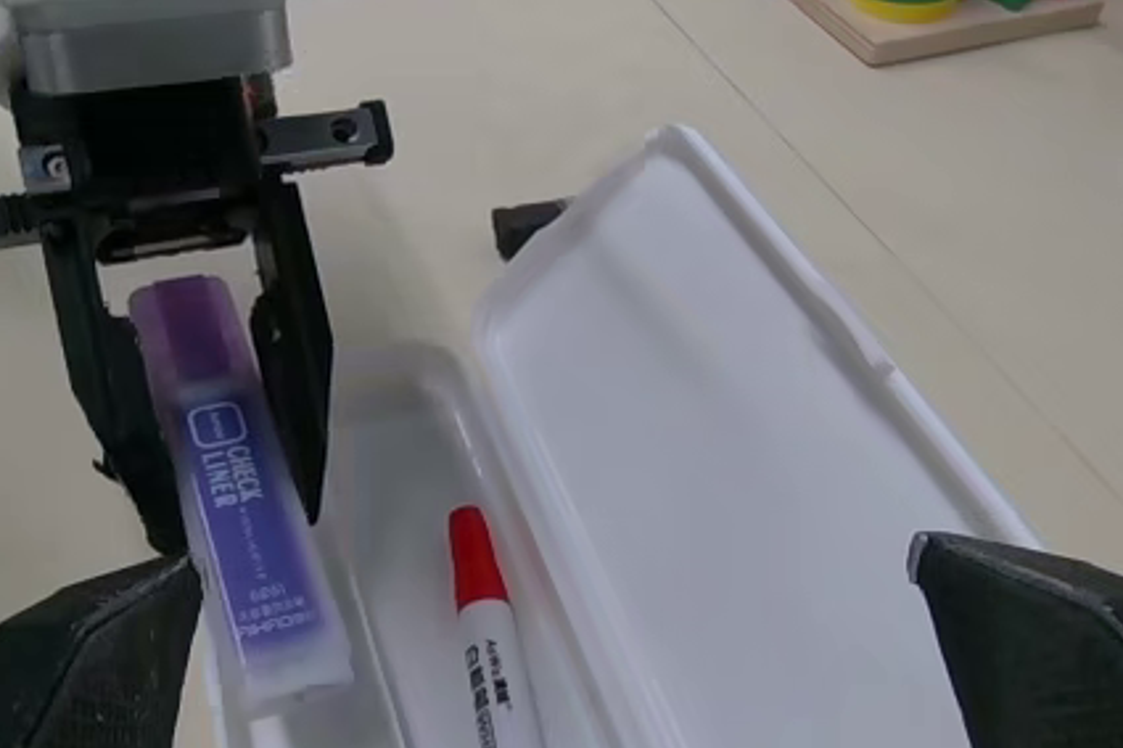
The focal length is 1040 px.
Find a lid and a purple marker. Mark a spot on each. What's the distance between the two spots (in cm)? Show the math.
Lid: at (730, 466), depth ≈ 24.2 cm
Purple marker: at (249, 537), depth ≈ 22.4 cm
Offset in the image plane ≈ 10.9 cm
Depth offset = 24.2 − 22.4 = 1.8 cm
Straight-line distance = √(offset in the image plane² + depth offset²) = √(10.9² + 1.8²) = 11.0 cm
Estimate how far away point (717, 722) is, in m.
0.235
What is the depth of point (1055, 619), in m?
0.079
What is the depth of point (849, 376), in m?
0.215
